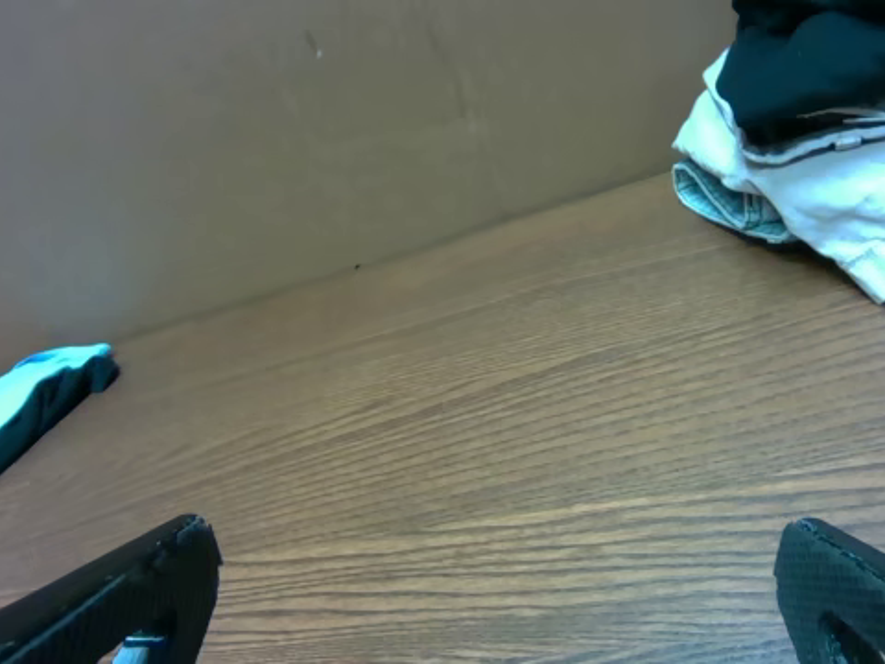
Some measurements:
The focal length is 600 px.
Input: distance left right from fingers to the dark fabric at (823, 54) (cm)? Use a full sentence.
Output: To be in line with the dark fabric at (823, 54), the fingertips should slide 17.0 centimeters right.
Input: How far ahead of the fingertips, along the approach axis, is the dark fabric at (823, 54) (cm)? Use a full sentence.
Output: Looking down the gripper's axis, the fingertips are behind the dark fabric at (823, 54) by 27.2 centimeters.
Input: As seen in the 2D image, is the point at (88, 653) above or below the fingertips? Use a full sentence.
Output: The point at (88, 653) appears below the fingertips in the 2D image.
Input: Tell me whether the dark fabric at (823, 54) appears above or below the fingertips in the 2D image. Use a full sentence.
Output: In the 2D image, the dark fabric at (823, 54) is above the fingertips.
